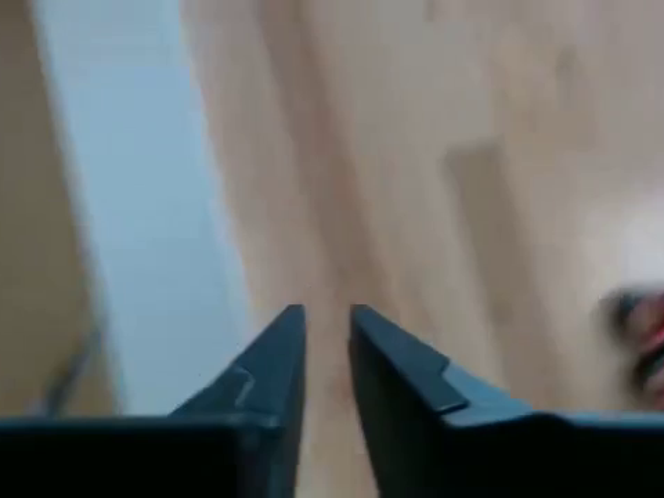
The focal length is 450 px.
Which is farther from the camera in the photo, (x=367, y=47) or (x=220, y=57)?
(x=367, y=47)

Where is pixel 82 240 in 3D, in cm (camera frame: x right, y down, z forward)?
(-11.4, -0.4, 19.5)

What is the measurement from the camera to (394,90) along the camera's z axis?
0.26 m

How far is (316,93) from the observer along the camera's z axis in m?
0.24

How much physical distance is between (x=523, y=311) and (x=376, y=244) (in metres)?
0.10

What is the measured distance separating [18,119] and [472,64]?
0.824 feet

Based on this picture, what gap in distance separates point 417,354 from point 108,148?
0.605 feet

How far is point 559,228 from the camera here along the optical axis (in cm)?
29.4

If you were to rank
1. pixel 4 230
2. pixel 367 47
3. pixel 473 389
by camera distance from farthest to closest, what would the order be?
pixel 367 47 → pixel 4 230 → pixel 473 389

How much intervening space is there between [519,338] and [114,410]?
224 millimetres

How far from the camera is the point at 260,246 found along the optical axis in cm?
22.5

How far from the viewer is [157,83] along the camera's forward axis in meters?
0.21

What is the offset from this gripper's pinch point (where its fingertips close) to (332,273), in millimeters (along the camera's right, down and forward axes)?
(0, -6, 127)

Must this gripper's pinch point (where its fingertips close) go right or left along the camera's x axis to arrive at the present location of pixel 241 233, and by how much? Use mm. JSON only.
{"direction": "left", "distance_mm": 46}

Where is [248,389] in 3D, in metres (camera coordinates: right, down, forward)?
(-0.012, 0.020, 0.063)

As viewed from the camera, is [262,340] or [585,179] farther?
[585,179]

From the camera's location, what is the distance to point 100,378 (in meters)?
0.19

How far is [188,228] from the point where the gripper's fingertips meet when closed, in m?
0.13

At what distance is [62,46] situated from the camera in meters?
0.20

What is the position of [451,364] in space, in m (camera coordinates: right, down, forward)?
(0.020, 0.019, 0.076)

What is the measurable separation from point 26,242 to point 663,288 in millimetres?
381

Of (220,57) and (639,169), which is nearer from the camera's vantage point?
(220,57)

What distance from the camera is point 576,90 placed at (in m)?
0.31

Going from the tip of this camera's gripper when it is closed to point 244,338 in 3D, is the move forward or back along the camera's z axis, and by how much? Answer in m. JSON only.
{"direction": "forward", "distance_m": 0.107}

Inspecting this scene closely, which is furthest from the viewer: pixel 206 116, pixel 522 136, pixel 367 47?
pixel 522 136

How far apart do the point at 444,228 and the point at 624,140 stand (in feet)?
0.52

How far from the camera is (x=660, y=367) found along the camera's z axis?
299 millimetres
